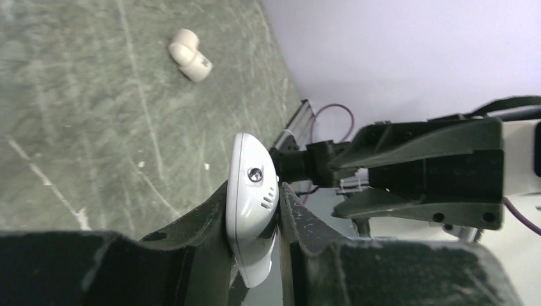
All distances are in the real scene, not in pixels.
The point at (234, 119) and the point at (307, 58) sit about thirty-four centimetres from each other.
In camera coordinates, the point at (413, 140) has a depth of twenty centimetres.
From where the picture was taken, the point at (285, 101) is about sixty-eight centimetres away.
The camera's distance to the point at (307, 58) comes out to seventy-two centimetres.
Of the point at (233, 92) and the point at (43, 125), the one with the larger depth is the point at (233, 92).
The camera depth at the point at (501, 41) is fifty-six centimetres.
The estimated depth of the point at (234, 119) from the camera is forty-eight centimetres.
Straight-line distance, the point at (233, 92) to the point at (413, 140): thirty-six centimetres.
